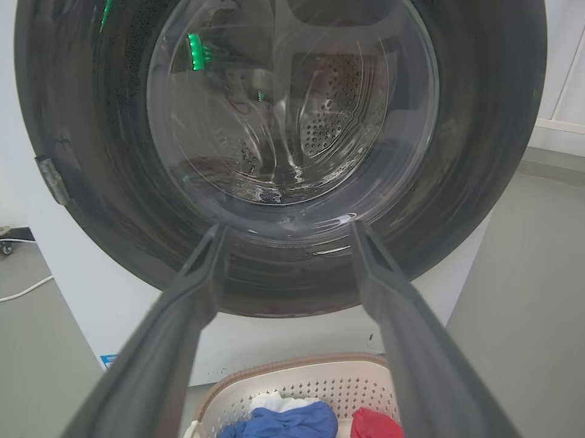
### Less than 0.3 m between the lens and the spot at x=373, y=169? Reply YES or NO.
NO.

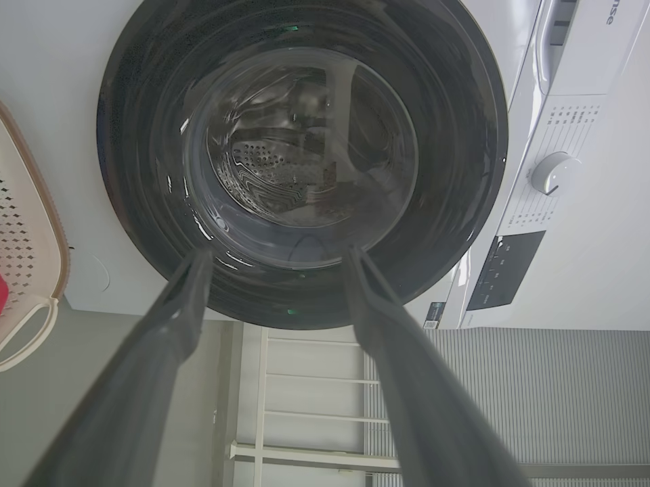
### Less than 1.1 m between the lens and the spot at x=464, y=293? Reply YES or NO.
YES.

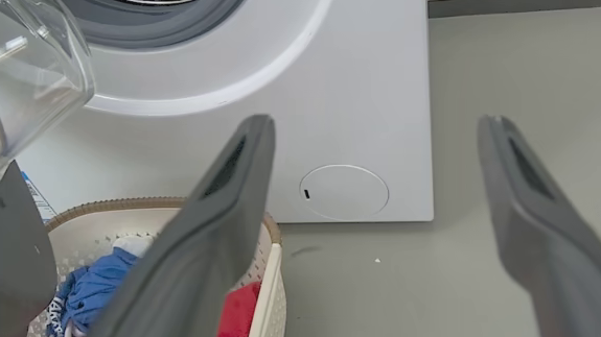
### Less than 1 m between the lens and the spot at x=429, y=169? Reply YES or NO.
YES.

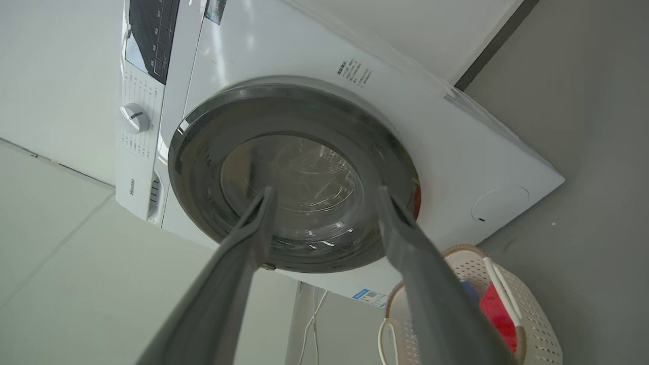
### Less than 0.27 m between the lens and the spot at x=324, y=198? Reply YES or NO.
NO.

